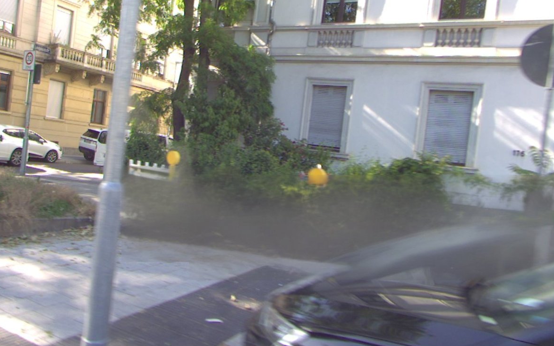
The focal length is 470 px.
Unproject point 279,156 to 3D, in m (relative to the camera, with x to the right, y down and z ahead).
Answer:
(0.05, -0.40, 11.83)

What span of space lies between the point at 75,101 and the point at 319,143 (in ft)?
59.6

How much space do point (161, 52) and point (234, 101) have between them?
2425 millimetres

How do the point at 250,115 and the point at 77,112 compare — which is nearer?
the point at 250,115

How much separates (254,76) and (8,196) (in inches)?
267

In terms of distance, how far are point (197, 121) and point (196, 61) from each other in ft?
6.51

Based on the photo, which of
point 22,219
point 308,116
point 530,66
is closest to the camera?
point 530,66

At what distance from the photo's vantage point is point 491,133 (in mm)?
11704

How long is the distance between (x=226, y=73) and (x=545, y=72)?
9.16 meters

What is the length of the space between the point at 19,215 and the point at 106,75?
2203 centimetres

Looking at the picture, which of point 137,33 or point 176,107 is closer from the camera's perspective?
point 137,33

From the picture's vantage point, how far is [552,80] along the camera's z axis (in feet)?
15.5

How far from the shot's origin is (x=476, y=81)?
38.8 ft

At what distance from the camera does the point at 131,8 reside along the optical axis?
289 cm

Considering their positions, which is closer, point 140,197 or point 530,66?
point 530,66

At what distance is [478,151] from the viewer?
11.8 m

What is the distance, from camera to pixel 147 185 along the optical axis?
724cm

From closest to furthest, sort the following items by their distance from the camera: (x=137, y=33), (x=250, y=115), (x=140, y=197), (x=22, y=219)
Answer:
1. (x=137, y=33)
2. (x=22, y=219)
3. (x=140, y=197)
4. (x=250, y=115)

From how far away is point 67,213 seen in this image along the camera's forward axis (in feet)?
23.5

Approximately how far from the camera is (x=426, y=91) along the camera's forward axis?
12337 millimetres

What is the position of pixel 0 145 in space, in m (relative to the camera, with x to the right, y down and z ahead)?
(-9.91, -0.96, 15.83)

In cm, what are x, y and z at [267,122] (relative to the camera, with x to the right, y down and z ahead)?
(-31, -148, 1411)

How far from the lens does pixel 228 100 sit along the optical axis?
38.8ft
